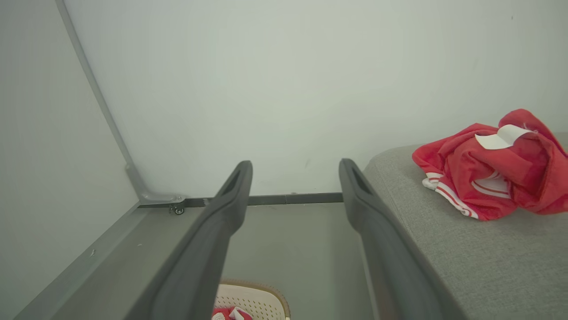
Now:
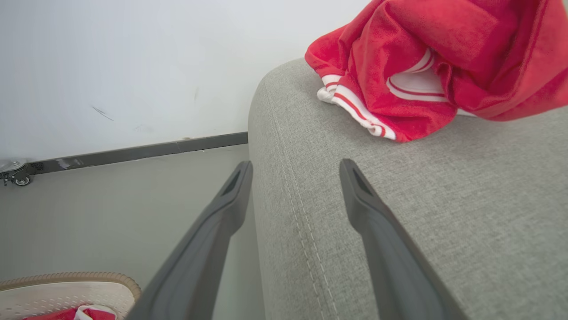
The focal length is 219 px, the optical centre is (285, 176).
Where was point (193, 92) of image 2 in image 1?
[307, 161]
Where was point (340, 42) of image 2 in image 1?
[438, 154]
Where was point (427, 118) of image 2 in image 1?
[498, 208]
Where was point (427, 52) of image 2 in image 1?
[495, 172]
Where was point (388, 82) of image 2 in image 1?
[472, 182]
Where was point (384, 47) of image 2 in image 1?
[468, 170]
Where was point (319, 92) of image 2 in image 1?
[424, 182]
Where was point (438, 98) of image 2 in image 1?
[505, 195]
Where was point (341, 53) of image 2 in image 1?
[439, 160]
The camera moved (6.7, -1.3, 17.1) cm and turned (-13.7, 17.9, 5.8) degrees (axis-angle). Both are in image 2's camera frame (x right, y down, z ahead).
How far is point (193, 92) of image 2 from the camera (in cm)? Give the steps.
Same point in image 1: (307, 161)
Lens distortion: small
Without the rotation = (307, 161) rotated by (13.7, -17.9, -5.8) degrees = (232, 107)
Parallax in x = 232 - 193 = 39 px
Pixels from centre = 232 - 285 = -53 px
Depth = (focal length * move right - pixels from centre * move ahead) / parallax = (219 * 6.7 - (-53) * 17.1) / 39 = (1467.3 - (-906.3)) / 39 = 2373.6 / 39 = 60.9 cm
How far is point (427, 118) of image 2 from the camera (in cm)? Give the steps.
Same point in image 1: (498, 208)
Lens distortion: too large to triangulate
Estimated depth ~ 15.2 cm
